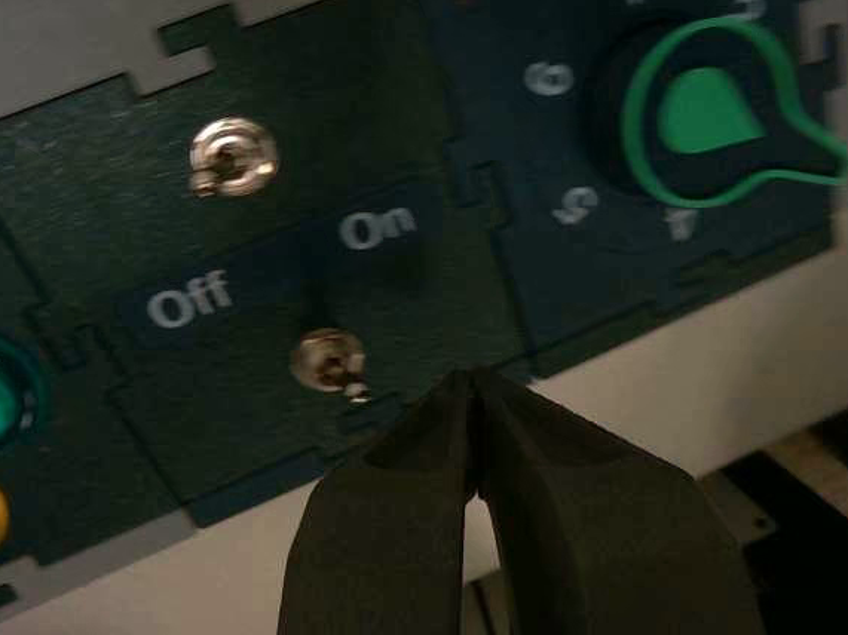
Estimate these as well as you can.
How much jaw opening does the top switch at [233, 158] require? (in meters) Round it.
Around 0.02 meters
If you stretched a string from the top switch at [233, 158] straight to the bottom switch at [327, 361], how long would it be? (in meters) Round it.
Around 0.05 meters
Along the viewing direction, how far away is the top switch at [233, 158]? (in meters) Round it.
Around 0.14 meters
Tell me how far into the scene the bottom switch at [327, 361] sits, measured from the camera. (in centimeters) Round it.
Around 16 centimeters
